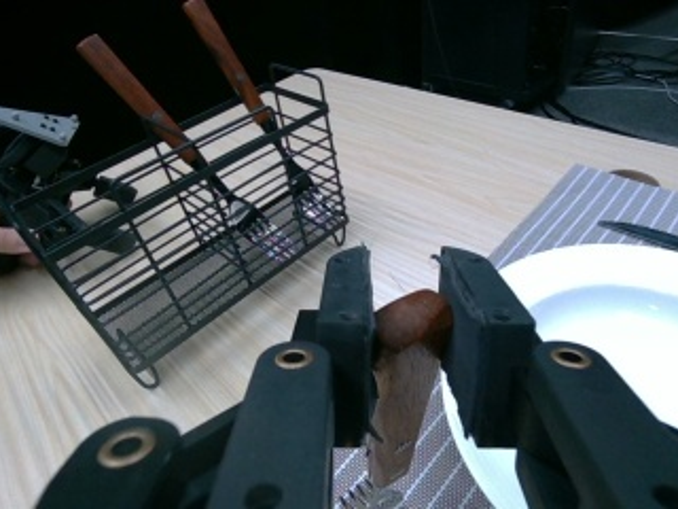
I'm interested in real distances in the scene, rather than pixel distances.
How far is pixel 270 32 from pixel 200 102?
0.328 metres

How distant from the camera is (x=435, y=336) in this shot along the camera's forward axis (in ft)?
0.305

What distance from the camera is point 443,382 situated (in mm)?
268

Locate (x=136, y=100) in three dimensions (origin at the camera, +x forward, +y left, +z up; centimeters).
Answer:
(31.7, 13.6, 10.4)

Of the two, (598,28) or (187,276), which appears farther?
(598,28)

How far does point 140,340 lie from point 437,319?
327 mm

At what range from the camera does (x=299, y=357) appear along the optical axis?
0.237 feet

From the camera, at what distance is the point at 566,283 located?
0.959 feet

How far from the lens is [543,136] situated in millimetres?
490

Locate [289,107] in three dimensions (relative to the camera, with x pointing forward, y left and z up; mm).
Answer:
(671, 71, 213)

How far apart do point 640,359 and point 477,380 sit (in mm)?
252

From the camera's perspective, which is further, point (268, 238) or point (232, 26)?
point (232, 26)

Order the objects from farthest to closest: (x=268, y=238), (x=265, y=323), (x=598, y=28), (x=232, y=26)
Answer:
(x=598, y=28)
(x=232, y=26)
(x=268, y=238)
(x=265, y=323)

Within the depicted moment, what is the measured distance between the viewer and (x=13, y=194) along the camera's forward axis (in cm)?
40.9

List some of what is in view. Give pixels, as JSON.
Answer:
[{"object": "brown wooden-handled fork", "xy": [403, 382]}]

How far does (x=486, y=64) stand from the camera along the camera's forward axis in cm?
171.8

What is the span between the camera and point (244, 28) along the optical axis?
1.427 meters

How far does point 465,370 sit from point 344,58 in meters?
1.874
